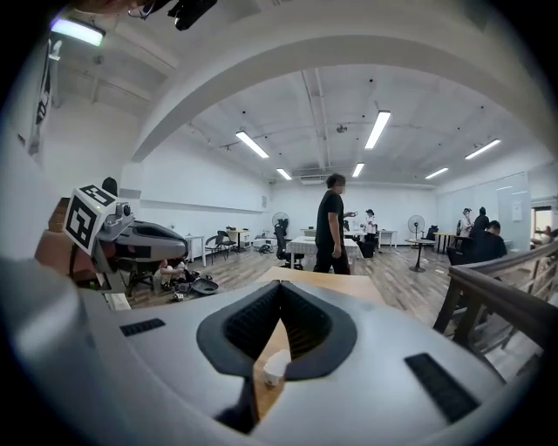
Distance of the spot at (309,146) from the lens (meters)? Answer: approximately 4.170 meters
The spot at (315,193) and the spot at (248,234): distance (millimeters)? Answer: approximately 3833 millimeters
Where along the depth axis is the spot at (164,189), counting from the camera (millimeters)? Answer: approximately 2536 millimeters
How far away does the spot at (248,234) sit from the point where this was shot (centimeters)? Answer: approximately 587.7 centimeters
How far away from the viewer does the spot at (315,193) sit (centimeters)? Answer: approximately 645.7 centimeters
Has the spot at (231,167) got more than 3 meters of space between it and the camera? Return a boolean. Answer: true
